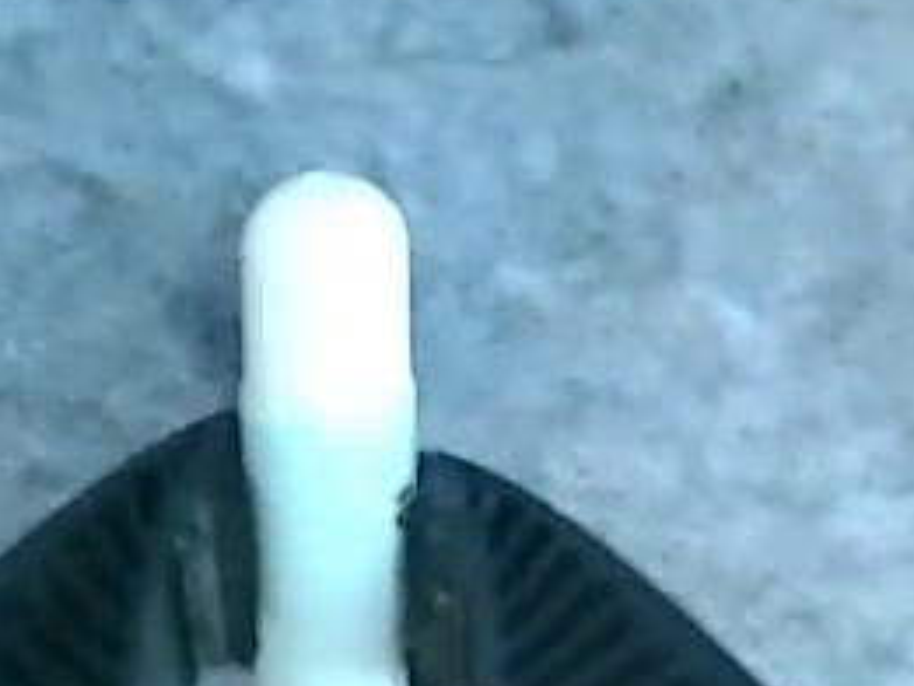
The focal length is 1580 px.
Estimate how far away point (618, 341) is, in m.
0.14
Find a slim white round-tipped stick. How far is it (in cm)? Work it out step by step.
Pixel: (320, 334)
Edge pixels: (260, 591), (400, 591)
Size in the image = 400 - 260 = 140 px
Real size ~ 1.1 cm
Distance from the camera = focal length * real size / size in the image = 1580 * 1.1 / 140 = 12.4 cm
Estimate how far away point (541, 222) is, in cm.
13.4
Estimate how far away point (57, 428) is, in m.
0.14
